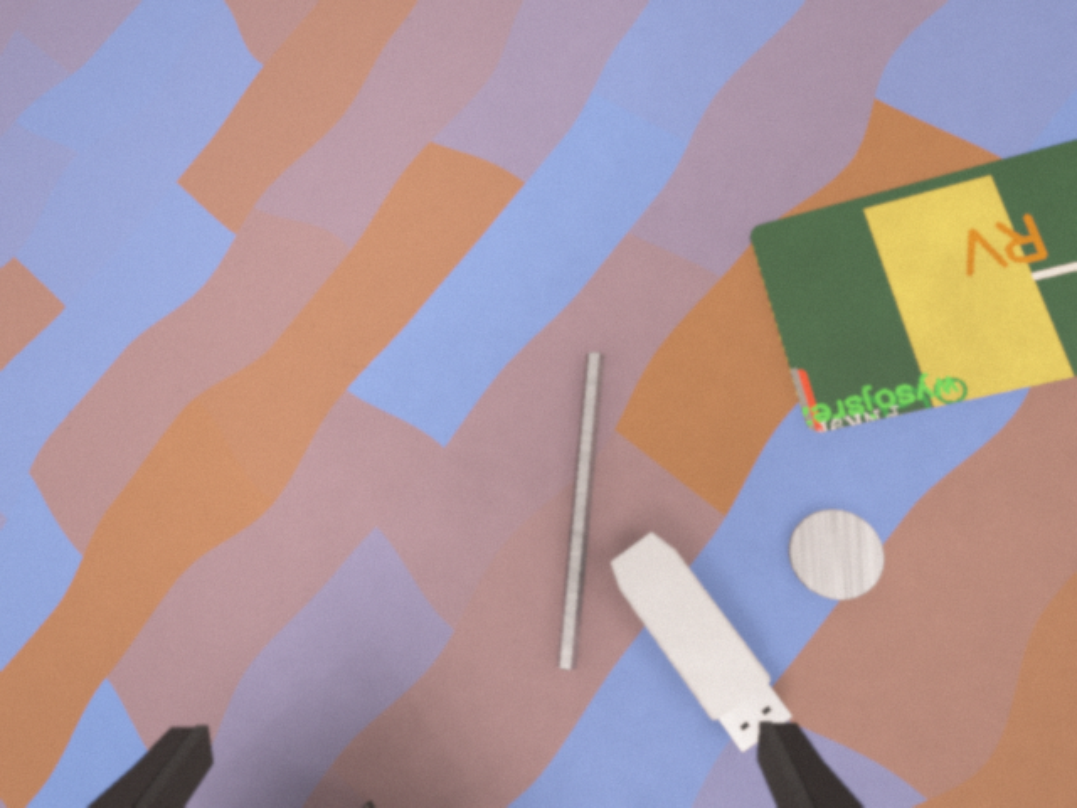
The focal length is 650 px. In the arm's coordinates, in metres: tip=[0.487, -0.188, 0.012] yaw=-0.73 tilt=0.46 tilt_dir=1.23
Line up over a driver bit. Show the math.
Driver bit: at (581, 512)
Going straight down, the gripper lands at: (552, 667)
Gap right in the picture ≈ 0.008 m
Gap up in the picture ≈ 0.036 m
Picture right, in the arm's axes = (cos(yaw), sin(yaw)) = (cos(-0.73), sin(-0.73)) = (0.745, -0.667)
Picture up, in the arm's axes = (-sin(yaw), cos(yaw)) = (0.667, 0.745)
Move = gap right × picture right + gap up × picture up = 0.008 × (0.745, -0.667) + 0.036 × (0.667, 0.745) = (0.030, 0.021) m
Target = tip + move = (0.487, -0.188) + (0.030, 0.021) = (0.517, -0.167) m
Distance to move = √(0.030² + 0.021²) = 0.037 m
Lined up to begin with (within 0.02 m)? 0.037 ≥ 0.02, so no
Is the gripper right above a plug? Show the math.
Plug: at (697, 638)
Going straight down, the gripper lands at: (552, 667)
Gap right in the picture ≈ 0.032 m
Gap up in the picture ≈ 0.009 m
Picture right, in the arm's axes = (cos(yaw), sin(yaw)) = (cos(-0.73), sin(-0.73)) = (0.745, -0.667)
Picture up, in the arm's axes = (-sin(yaw), cos(yaw)) = (0.667, 0.745)
Move = gap right × picture right + gap up × picture up = 0.032 × (0.745, -0.667) + 0.009 × (0.667, 0.745) = (0.030, -0.015) m
Target = tip + move = (0.487, -0.188) + (0.030, -0.015) = (0.517, -0.203) m
Distance to move = √(0.030² + (-0.015)²) = 0.034 m
Lined up (within 0.02 m)? 0.034 ≥ 0.02, so no
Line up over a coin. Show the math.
Coin: at (835, 554)
Going straight down, the gripper lands at: (552, 667)
Gap right in the picture ≈ 0.064 m
Gap up in the picture ≈ 0.026 m
Picture right, in the arm's axes = (cos(yaw), sin(yaw)) = (cos(-0.73), sin(-0.73)) = (0.745, -0.667)
Picture up, in the arm's axes = (-sin(yaw), cos(yaw)) = (0.667, 0.745)
Move = gap right × picture right + gap up × picture up = 0.064 × (0.745, -0.667) + 0.026 × (0.667, 0.745) = (0.065, -0.023) m
Target = tip + move = (0.487, -0.188) + (0.065, -0.023) = (0.552, -0.211) m
Distance to move = √(0.065² + (-0.023)²) = 0.069 m
Lined up to begin with (within 0.02 m)? 0.069 ≥ 0.02, so no
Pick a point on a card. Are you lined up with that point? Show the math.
Card: at (928, 290)
Going straight down, the gripper lands at: (552, 667)
Gap right in the picture ≈ 0.090 m
Gap up in the picture ≈ 0.086 m
Picture right, in the arm's axes = (cos(yaw), sin(yaw)) = (cos(-0.73), sin(-0.73)) = (0.745, -0.667)
Picture up, in the arm's axes = (-sin(yaw), cos(yaw)) = (0.667, 0.745)
Move = gap right × picture right + gap up × picture up = 0.090 × (0.745, -0.667) + 0.086 × (0.667, 0.745) = (0.124, 0.004) m
Target = tip + move = (0.487, -0.188) + (0.124, 0.004) = (0.611, -0.184) m
Distance to move = √(0.124² + 0.004²) = 0.124 m
Lined up (within 0.02 m)? 0.124 ≥ 0.02, so no
